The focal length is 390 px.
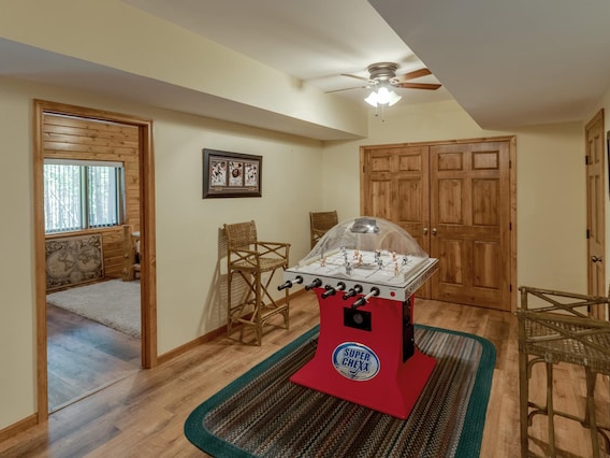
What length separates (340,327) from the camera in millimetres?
2894

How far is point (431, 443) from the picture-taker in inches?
90.1

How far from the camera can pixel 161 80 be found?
2.47 m

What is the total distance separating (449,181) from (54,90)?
427 cm

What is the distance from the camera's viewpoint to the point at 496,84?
268cm

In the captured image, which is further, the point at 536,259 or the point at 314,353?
the point at 536,259

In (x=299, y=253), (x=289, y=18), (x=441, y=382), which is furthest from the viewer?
(x=299, y=253)

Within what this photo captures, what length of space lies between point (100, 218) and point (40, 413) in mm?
4645

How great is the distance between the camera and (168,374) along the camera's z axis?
123 inches

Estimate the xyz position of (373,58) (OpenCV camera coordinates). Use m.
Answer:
(0.56, -1.40, 3.20)

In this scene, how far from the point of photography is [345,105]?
4.83 m

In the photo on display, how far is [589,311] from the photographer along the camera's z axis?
11.9 feet

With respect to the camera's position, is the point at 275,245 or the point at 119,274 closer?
the point at 275,245

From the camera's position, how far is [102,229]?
6414 millimetres

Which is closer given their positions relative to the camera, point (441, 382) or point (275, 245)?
point (441, 382)

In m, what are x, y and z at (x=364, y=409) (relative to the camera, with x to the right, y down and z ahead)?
(0.40, 1.23, 2.66)

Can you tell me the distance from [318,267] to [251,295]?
5.14ft

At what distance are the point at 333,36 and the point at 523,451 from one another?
2.78 meters

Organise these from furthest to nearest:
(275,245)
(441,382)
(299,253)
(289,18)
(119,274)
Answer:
(119,274), (299,253), (275,245), (441,382), (289,18)

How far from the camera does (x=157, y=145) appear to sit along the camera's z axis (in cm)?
324

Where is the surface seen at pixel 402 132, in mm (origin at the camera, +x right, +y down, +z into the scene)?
(1295, -1286, 5215)

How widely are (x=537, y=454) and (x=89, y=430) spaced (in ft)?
8.74

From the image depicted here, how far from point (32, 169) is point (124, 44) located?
3.21 feet
